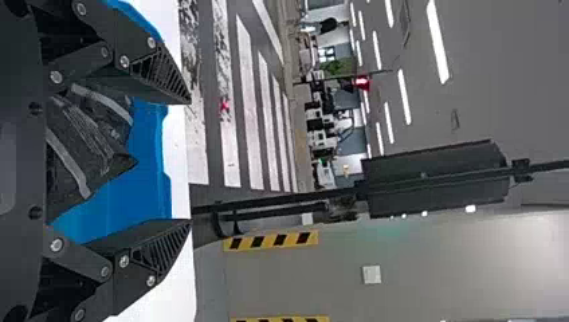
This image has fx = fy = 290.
**Is pixel (x=210, y=243) more in the foreground than pixel (x=529, y=205)? Yes or no?**
Yes.

**Please determine how far apart pixel (x=392, y=247) and pixel (x=199, y=297) are. [meters] No need to be exact.**
1.4

**Quick one: depth of pixel (x=199, y=297)? [meters] No need to be exact.**
2.0

**Quick one: depth of pixel (x=392, y=247)? [meters] No need to be exact.**
2.2

**Q: distance between pixel (x=358, y=105) and pixel (x=215, y=277)? [meters] No need to be exact.**
7.7

